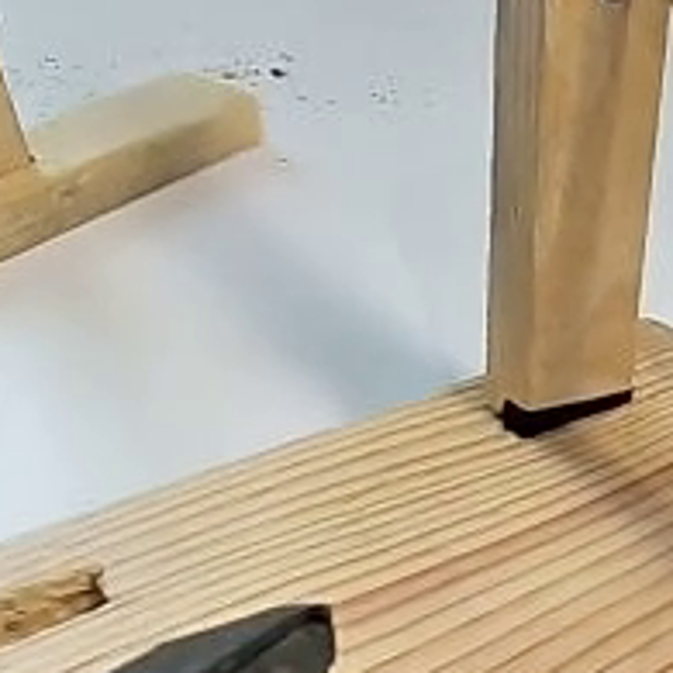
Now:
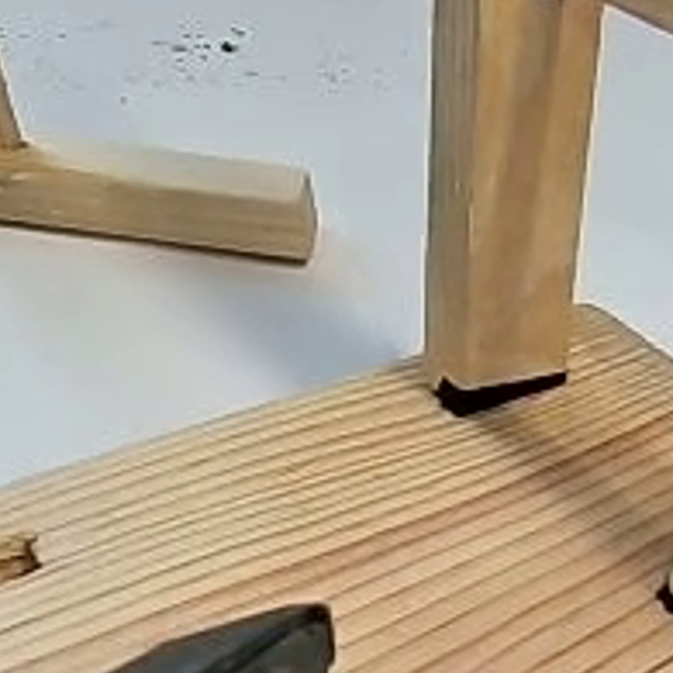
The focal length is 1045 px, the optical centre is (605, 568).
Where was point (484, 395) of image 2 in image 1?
[549, 415]
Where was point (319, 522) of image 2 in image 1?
[385, 550]
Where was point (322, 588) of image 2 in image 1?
[390, 618]
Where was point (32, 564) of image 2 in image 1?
[99, 599]
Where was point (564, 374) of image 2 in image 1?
[629, 392]
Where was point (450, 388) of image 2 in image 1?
[513, 409]
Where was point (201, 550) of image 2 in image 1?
[270, 582]
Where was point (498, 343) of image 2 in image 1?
[563, 361]
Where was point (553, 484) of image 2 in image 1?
[625, 506]
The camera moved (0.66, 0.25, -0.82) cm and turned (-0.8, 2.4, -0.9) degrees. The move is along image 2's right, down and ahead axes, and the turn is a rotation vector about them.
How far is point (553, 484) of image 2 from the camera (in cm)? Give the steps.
Same point in image 1: (625, 506)
Lens distortion: small
Corrected for the turn = (625, 506) rotated by (0.8, -2.4, 0.9) degrees = (582, 491)
Disparity in x = 582 - 553 = 29 px
Pixels from centre = 582 - 605 = -23 px
Depth = (focal length * move right - pixels from centre * move ahead) / disparity = (1045 * 0.66 - (-23) * (-0.82)) / 29 = (689.7 - 18.86) / 29 = 670.84 / 29 = 23.1 cm
